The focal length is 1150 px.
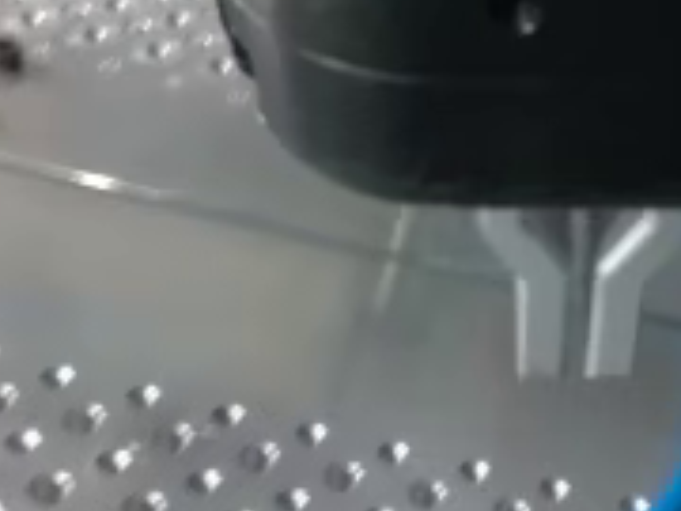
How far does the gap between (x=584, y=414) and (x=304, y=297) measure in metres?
0.080

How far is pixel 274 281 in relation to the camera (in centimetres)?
31.0

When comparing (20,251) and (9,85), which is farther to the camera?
(9,85)

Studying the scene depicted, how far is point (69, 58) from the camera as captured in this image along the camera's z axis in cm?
37.1

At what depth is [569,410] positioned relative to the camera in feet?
0.950

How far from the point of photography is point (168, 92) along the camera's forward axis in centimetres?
36.6

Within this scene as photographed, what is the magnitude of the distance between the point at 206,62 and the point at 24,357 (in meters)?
0.134

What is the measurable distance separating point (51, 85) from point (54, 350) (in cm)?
10.7

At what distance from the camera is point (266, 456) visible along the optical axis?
10.56 inches

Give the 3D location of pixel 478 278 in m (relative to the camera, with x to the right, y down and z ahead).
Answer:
(0.039, 0.006, 0.322)

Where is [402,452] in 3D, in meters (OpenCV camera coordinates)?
(0.015, 0.047, 0.273)

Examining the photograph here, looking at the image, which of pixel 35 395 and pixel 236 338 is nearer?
pixel 35 395

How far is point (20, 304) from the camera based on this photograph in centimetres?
29.3

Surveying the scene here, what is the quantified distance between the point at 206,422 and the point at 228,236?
0.212 ft

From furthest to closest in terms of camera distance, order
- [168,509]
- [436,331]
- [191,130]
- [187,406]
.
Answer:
[191,130] > [436,331] > [187,406] > [168,509]

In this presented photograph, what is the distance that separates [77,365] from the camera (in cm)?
28.1

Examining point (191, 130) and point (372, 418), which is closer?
point (372, 418)

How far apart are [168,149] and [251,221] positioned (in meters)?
0.038

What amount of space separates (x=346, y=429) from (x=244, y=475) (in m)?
0.028

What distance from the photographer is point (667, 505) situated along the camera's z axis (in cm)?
26.8

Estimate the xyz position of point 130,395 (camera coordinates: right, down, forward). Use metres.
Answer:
(-0.048, 0.033, 0.276)

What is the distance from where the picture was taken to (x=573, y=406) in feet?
0.956

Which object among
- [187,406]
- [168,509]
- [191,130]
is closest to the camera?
[168,509]
